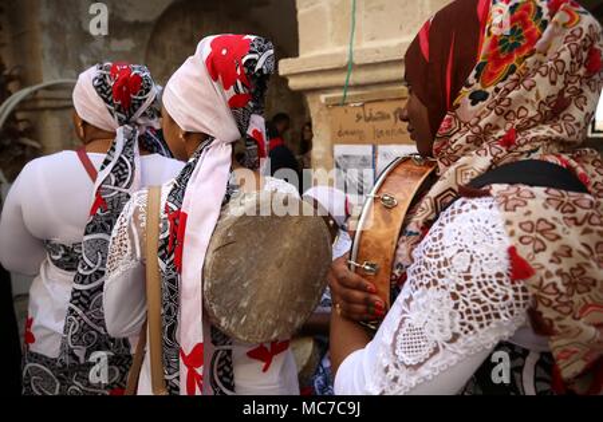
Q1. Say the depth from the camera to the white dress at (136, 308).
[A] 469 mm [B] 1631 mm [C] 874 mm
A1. B

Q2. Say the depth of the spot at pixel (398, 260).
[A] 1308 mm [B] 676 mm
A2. A

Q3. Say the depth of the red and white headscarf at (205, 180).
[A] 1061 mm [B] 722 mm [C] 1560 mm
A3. C

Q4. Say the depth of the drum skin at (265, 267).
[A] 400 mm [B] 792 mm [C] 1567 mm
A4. C

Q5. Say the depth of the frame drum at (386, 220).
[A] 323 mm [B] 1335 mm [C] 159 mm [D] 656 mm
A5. B

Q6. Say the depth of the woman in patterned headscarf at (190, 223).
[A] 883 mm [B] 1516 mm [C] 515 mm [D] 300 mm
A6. B

